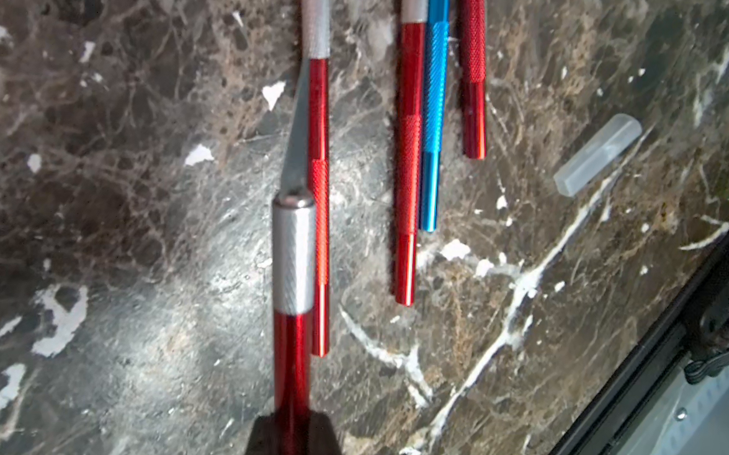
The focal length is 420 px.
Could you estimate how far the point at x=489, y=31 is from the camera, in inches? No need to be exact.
6 in.

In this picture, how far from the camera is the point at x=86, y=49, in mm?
91 mm.

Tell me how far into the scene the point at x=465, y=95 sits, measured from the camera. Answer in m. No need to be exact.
0.16 m.

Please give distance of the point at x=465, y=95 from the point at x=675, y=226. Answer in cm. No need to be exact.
19 cm.

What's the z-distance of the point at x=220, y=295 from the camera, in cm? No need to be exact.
13 cm.

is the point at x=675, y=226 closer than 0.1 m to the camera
No.

